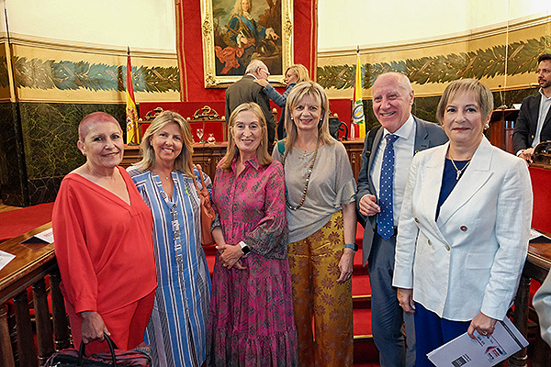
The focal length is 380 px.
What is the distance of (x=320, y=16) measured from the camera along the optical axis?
8.40 metres

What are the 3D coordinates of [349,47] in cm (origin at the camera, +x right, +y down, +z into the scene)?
(160, -295, 830)

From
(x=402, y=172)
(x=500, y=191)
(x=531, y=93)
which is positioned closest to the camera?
(x=500, y=191)

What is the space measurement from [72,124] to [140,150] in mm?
5597

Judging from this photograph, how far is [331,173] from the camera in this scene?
7.45 ft

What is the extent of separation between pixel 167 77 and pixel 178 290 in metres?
6.88

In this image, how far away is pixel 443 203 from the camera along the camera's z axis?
1.67m

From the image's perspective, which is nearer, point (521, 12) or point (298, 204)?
point (298, 204)

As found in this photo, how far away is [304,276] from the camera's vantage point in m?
2.31

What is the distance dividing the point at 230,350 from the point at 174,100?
6.91 m

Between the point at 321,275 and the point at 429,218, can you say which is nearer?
the point at 429,218

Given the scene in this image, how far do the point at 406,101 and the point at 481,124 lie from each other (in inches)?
21.8

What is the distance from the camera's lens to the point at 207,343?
2.36 meters

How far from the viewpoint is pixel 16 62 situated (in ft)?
20.6

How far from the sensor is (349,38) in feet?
27.3

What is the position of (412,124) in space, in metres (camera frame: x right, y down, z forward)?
(0.75, -0.32, 2.10)

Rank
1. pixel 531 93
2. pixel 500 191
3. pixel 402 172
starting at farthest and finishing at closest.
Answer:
pixel 531 93 > pixel 402 172 > pixel 500 191

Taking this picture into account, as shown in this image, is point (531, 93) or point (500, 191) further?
point (531, 93)

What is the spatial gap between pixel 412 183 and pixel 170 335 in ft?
5.09

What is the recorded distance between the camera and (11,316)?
2719 millimetres

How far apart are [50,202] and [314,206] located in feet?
20.4

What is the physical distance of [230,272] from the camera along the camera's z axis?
2.32 m

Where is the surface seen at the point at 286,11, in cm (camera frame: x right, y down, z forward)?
(22, -358, 796)
